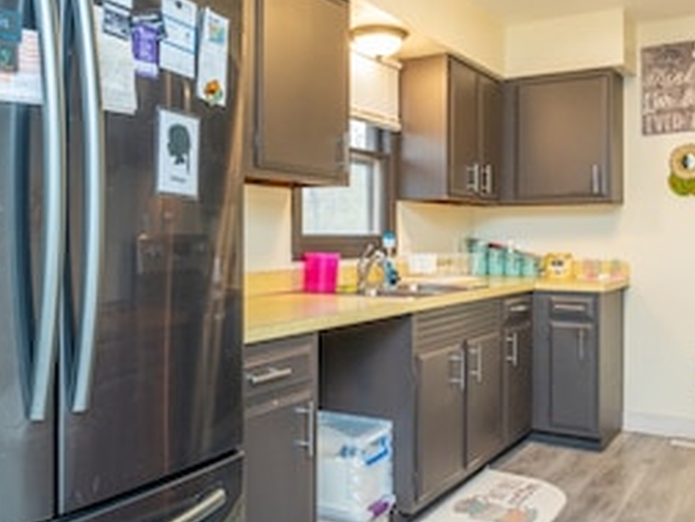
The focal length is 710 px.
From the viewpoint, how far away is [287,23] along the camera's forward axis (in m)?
2.55

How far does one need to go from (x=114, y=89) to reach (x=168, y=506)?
29.5 inches

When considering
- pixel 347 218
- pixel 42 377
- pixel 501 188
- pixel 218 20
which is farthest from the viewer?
pixel 501 188

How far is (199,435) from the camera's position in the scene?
1.40 metres

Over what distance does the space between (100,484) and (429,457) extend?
186cm

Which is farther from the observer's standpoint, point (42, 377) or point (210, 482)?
point (210, 482)

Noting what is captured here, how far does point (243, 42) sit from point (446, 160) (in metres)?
2.29

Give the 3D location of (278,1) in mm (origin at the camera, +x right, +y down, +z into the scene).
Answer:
(-238, -922, 2516)

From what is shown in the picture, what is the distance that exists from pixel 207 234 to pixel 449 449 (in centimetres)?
195

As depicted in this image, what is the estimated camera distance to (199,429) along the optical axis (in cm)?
140

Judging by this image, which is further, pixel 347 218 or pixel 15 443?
pixel 347 218

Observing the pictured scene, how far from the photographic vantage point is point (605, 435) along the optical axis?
12.5 ft

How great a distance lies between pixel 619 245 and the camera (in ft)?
13.9

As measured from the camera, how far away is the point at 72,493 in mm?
1154

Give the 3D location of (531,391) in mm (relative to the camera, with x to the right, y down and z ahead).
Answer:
(1003, 701, 3831)

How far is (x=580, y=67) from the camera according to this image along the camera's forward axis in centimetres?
402

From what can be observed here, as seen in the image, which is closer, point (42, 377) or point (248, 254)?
point (42, 377)

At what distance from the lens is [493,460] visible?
3536 mm

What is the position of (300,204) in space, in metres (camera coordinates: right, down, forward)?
(-0.20, -0.26, 3.20)

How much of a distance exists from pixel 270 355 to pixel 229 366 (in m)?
0.56

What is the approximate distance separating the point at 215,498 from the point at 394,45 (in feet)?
8.35

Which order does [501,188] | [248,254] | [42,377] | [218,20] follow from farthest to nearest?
[501,188] > [248,254] > [218,20] > [42,377]

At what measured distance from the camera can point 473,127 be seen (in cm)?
394
